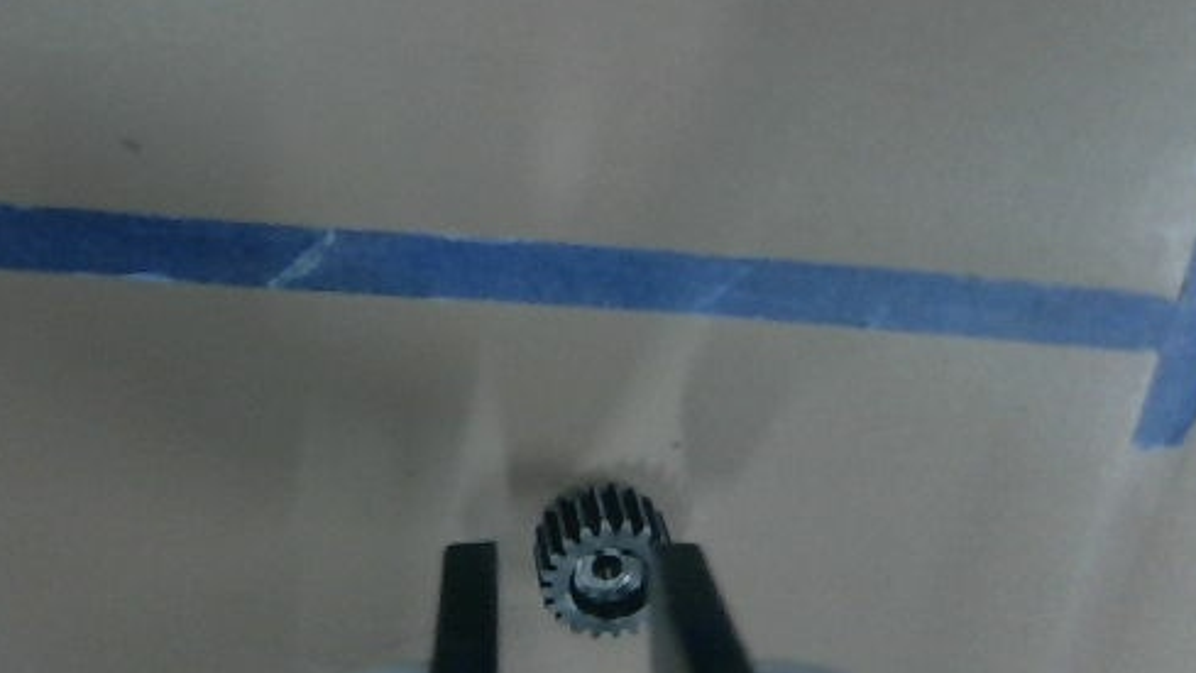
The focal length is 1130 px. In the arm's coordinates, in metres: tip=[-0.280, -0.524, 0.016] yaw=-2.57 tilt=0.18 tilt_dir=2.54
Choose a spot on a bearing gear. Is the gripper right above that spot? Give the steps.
Bearing gear: pixel (607, 559)
Where the gripper would land: (564, 575)
Offset right in the picture ~ 0.008 m
Offset up in the picture ~ -0.001 m
Picture right, in the arm's axes = (cos(yaw), sin(yaw)) = (cos(-2.57), sin(-2.57)) = (-0.841, -0.541)
Picture up, in the arm's axes = (-sin(yaw), cos(yaw)) = (0.541, -0.841)
Move = offset right * picture right + offset up * picture up = 0.008 * (-0.841, -0.541) + (-0.001) * (0.541, -0.841) = (-0.007, -0.003) m
Target = tip + move = (-0.280, -0.524) + (-0.007, -0.003) = (-0.287, -0.527) m
Distance to move = sqrt((-0.007)**2 + (-0.003)**2) = 0.008 m
Lined up (within 0.02 m)? 0.008 < 0.02, so yes
